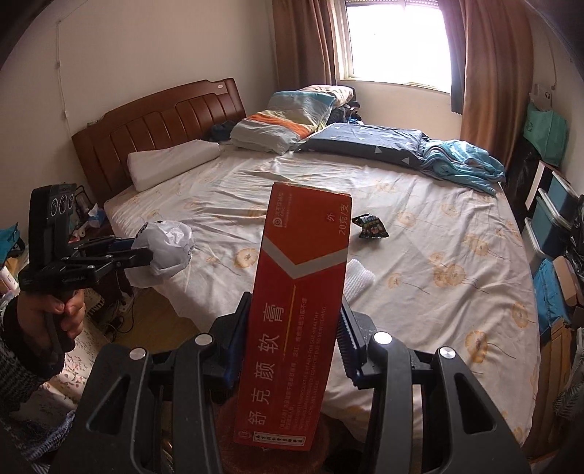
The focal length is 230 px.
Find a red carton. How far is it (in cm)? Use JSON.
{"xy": [299, 283], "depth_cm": 9.7}
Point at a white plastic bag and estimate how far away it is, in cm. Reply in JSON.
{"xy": [169, 239], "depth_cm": 21.3}
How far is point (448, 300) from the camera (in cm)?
37.6
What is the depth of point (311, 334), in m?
0.093
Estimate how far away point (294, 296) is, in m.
0.096
